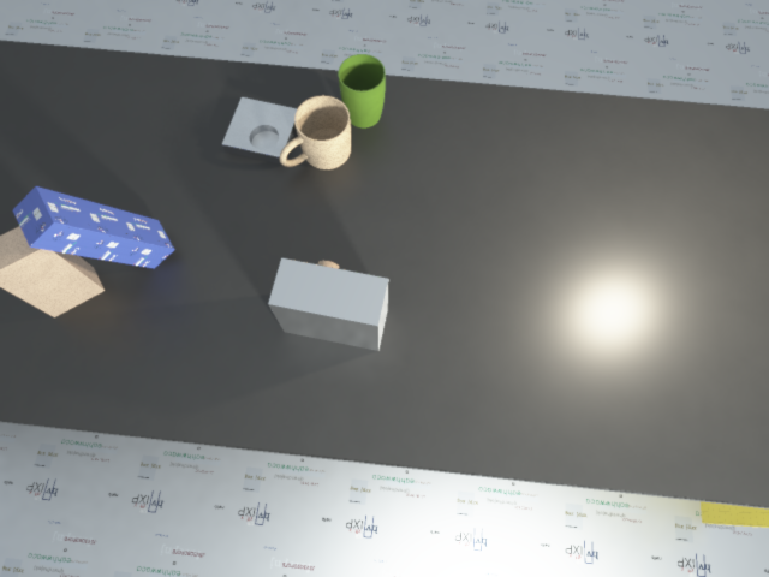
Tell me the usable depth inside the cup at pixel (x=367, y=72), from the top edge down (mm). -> 91
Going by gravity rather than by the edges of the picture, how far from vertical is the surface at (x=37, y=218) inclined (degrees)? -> 64
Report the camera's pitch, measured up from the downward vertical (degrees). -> 20
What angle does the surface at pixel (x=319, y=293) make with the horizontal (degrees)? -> 0
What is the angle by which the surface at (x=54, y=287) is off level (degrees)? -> 90
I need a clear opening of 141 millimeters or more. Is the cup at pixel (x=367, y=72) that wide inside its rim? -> No
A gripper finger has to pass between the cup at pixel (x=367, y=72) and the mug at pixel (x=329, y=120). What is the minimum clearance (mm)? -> 14
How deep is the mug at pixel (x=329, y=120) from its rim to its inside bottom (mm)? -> 73
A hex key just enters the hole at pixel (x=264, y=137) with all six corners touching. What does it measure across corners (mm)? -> 46
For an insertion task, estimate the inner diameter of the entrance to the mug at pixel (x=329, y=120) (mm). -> 76
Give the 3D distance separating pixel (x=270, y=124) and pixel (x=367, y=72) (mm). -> 168
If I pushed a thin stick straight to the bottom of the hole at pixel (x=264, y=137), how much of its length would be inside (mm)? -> 16
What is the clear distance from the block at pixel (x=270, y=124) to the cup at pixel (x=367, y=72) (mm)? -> 69
